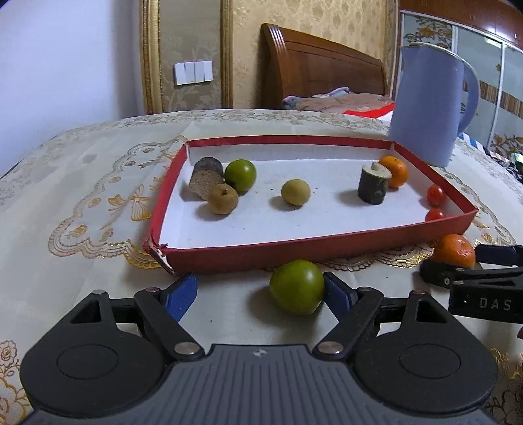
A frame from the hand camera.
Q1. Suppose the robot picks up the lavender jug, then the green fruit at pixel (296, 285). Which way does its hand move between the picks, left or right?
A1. left

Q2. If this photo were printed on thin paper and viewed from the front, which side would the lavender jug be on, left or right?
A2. right

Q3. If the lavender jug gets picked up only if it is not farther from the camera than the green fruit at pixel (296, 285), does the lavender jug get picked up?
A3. no

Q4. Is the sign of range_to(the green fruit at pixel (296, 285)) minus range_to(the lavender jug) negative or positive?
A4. negative

